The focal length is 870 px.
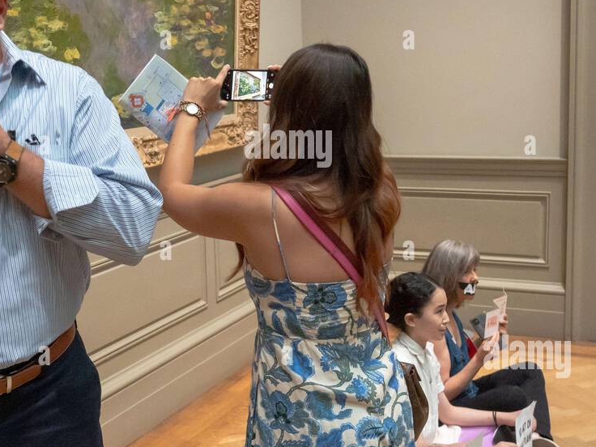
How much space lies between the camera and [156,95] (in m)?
2.17

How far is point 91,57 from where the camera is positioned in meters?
3.67

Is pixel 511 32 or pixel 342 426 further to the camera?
pixel 511 32

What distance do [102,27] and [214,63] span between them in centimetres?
99

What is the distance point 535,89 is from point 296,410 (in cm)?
388

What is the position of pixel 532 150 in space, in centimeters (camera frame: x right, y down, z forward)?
(148, -46, 547)

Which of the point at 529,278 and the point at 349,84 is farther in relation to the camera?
the point at 529,278

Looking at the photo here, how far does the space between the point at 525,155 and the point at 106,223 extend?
426 cm

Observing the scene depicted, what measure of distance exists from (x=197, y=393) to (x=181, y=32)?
1.93 meters

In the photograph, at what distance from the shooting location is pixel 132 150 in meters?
1.82

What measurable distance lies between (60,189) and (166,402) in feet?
9.92

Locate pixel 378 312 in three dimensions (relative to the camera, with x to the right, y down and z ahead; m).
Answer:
(0.19, 0.21, 2.12)

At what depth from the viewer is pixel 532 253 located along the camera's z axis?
562 cm

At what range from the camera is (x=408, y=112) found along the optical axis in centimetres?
575

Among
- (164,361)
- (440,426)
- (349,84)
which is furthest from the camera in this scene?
(164,361)

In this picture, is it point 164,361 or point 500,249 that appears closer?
point 164,361

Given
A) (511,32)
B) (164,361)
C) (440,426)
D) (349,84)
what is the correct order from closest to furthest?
(349,84) < (440,426) < (164,361) < (511,32)

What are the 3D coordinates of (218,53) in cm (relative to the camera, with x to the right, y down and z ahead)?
(-43, -91, 464)

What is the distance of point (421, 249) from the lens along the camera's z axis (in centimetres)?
592

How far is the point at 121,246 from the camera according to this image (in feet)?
5.61

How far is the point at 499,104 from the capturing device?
550 centimetres

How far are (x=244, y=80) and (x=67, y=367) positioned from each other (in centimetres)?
82

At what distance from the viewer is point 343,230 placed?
1981mm
